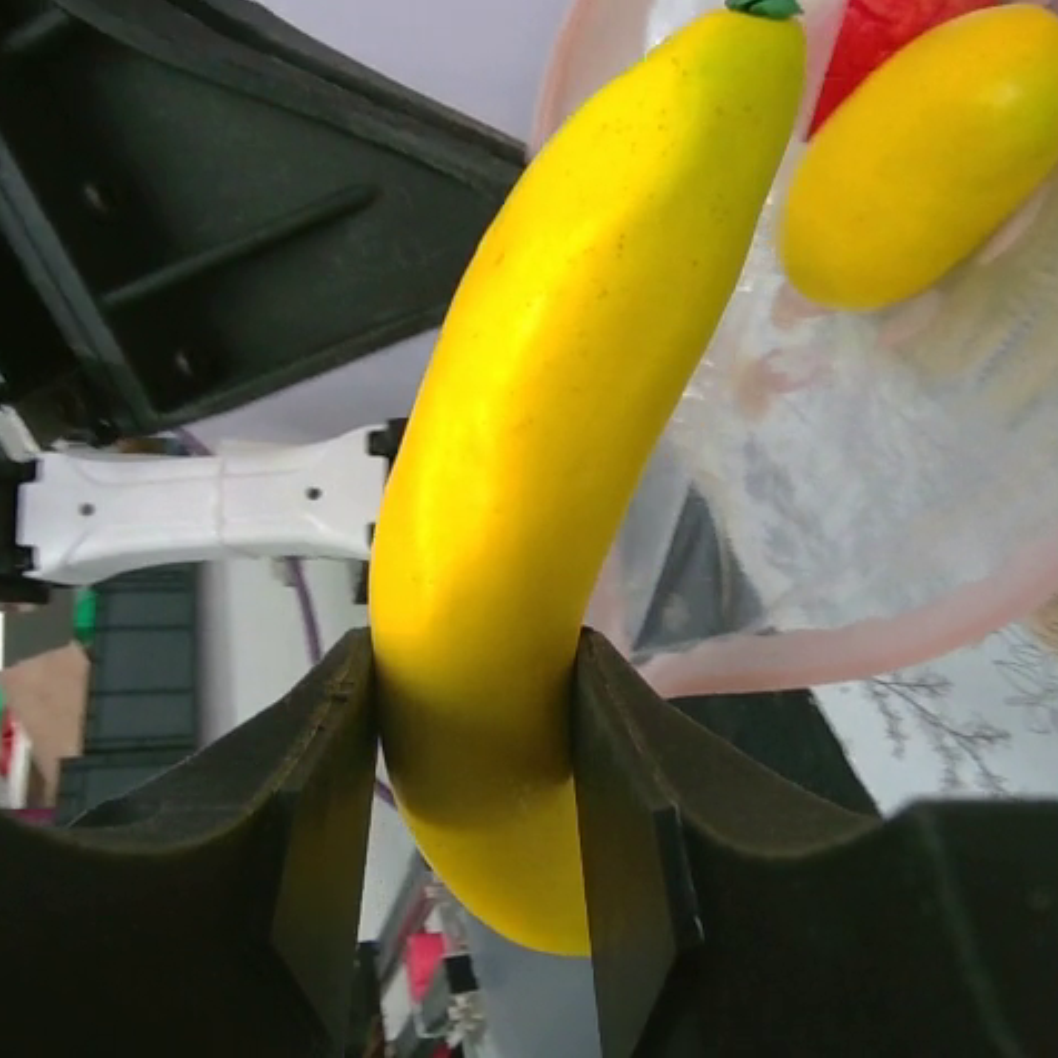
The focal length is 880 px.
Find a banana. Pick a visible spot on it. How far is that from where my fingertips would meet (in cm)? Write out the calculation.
Where the fingertips would meet: pixel (479, 647), depth ≈ 14.9 cm
Banana: pixel (603, 274), depth ≈ 10.2 cm
Forward = object depth - fingertip depth = 10.2 - 14.9 = -4.7 cm
Right of the fingertips ≈ 1.5 cm
Down from the fingertips ≈ -5.0 cm
Total distance = √(forward² + right² + down²) = √((-4.7)² + 1.5² + (-5.0)²) = 7.0 cm
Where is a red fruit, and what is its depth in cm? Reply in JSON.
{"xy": [854, 56], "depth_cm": 26.8}
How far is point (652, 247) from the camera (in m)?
0.101
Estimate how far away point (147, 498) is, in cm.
44.0
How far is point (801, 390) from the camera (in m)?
0.371
